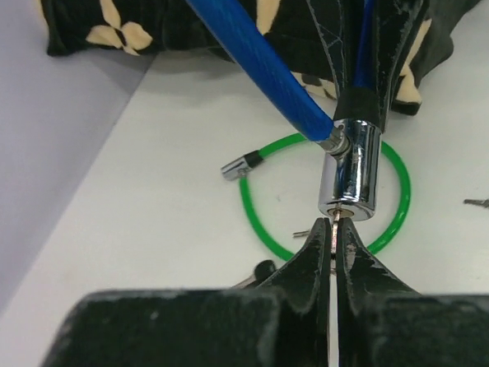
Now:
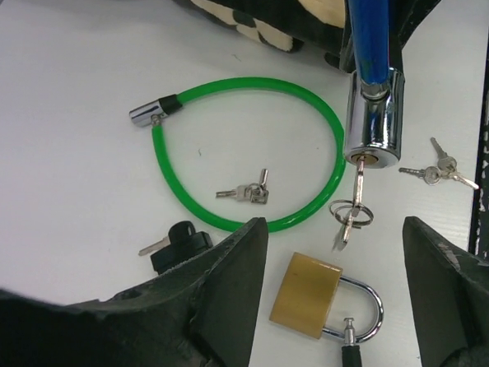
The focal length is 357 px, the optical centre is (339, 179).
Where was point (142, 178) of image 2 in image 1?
[231, 224]
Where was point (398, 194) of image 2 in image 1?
[465, 226]
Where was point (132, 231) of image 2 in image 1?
[224, 271]
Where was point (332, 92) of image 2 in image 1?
[396, 135]
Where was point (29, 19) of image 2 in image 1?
[150, 104]
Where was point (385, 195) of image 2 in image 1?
[452, 227]
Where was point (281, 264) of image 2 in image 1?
hidden
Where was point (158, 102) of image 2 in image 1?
[243, 158]
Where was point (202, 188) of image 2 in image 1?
[282, 229]
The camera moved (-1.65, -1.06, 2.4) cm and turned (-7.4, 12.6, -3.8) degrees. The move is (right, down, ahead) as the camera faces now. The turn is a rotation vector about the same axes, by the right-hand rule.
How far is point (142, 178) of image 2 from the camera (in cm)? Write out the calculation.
Match in image 1: (231, 224)
Lens distortion: small
Corrected for the turn = (231, 224) rotated by (7.4, -12.6, 3.8) degrees = (137, 169)
Shift in y = 169 - 178 = -9 px, too small to triangulate
Depth ≈ 40.2 cm
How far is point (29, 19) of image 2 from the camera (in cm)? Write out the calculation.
Match in image 1: (150, 104)
Lens distortion: small
Corrected for the turn = (150, 104) rotated by (7.4, -12.6, 3.8) degrees = (31, 19)
Shift in x = 31 - 29 = 2 px, too small to triangulate
Depth ≈ 51.2 cm
